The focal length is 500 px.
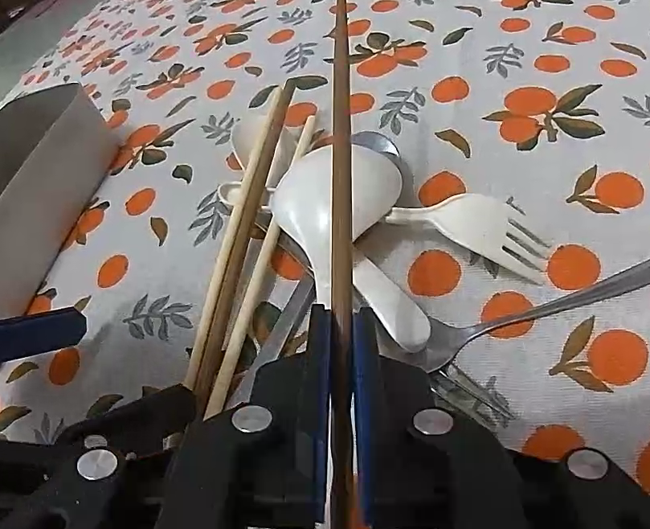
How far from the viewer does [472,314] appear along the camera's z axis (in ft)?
0.570

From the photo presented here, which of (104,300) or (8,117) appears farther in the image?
(8,117)

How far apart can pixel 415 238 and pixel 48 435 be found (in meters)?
0.190

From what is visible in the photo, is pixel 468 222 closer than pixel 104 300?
Yes

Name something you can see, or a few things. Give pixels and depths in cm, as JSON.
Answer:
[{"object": "dark chopstick", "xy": [341, 173], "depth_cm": 14.3}]

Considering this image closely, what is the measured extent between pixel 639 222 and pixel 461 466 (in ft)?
0.495

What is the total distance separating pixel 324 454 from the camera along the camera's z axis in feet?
0.262

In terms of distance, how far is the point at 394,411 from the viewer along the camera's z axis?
8.8cm

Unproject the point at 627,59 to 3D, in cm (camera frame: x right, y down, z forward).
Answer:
(17.1, -11.1, 22.3)

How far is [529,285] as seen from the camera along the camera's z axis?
0.172m

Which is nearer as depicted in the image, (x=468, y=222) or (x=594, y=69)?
(x=468, y=222)

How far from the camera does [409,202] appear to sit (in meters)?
0.213

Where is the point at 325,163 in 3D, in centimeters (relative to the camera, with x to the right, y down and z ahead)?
(0.0, -4.2, 20.2)

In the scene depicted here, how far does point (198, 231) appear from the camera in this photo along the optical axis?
0.243 meters

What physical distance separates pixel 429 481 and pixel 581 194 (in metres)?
0.158

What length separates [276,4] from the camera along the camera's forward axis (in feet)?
1.280

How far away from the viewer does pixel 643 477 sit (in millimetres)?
120

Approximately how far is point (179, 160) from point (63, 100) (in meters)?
0.113
